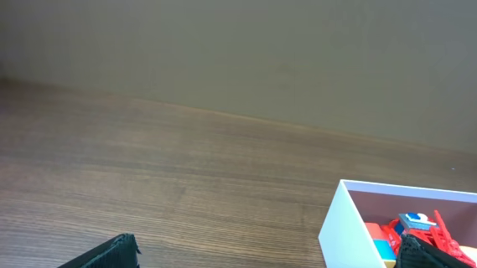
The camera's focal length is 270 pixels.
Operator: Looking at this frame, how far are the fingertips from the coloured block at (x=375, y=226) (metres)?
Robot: Roughly 0.238 meters.
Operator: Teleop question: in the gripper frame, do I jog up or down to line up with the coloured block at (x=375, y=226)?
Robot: Down.
